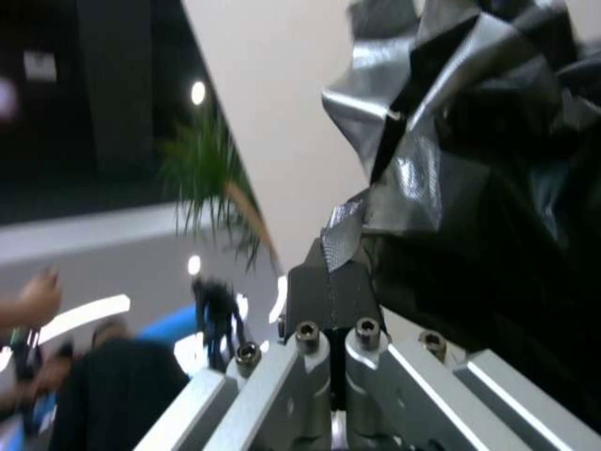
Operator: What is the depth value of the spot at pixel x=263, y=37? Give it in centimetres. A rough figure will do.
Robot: 77 centimetres.
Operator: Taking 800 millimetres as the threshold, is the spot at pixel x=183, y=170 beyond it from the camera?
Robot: Yes.
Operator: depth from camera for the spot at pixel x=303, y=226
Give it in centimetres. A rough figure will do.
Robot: 72 centimetres.
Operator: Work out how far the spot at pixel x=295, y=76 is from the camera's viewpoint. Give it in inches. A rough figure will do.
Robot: 26 inches.
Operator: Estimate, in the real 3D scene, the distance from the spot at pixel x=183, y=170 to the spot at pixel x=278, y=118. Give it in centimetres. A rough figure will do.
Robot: 84 centimetres.
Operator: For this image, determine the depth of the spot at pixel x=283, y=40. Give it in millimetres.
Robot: 692 millimetres.
